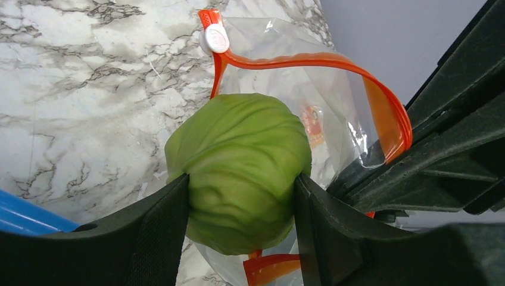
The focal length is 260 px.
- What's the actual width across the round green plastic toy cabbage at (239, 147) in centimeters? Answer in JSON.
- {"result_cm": 7.8}
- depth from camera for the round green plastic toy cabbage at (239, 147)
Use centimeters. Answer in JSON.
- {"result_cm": 12.3}
